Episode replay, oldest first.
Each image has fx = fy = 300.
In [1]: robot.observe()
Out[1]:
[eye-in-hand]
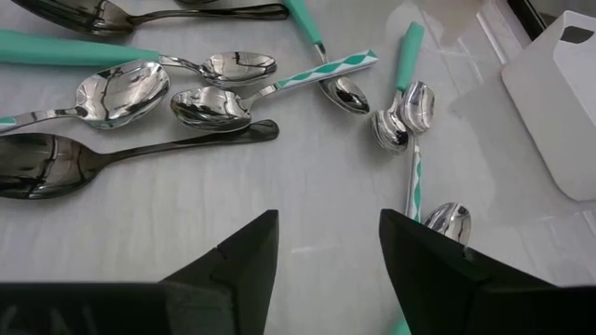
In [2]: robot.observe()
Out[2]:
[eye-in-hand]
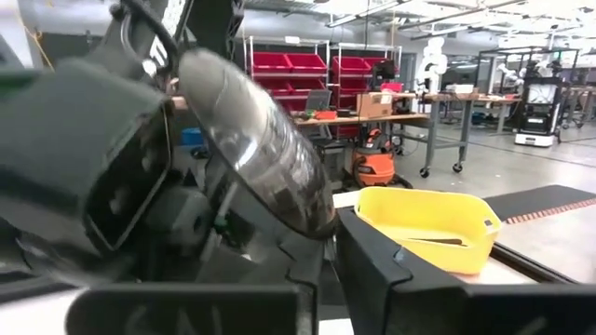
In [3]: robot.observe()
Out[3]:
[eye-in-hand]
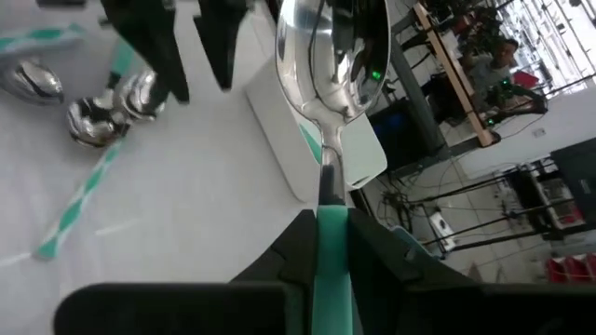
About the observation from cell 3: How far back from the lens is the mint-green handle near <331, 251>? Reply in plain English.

Estimated at 9 cm.

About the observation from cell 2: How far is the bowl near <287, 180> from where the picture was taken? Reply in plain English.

Depth: 8 cm.

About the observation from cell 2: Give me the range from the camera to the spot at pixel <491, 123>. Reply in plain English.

About 564 cm.

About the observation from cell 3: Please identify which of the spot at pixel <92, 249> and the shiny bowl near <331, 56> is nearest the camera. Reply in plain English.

That's the shiny bowl near <331, 56>.

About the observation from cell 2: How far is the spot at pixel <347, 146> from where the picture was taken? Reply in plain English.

Approximately 326 cm.

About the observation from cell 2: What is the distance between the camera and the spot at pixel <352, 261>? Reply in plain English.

Its depth is about 8 cm.

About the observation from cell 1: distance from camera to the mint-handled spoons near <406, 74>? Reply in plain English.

Maybe 29 cm.

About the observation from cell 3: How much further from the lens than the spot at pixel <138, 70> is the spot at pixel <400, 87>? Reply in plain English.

Close to 233 cm.

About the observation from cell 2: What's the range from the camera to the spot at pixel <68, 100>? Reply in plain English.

Roughly 9 cm from the viewpoint.

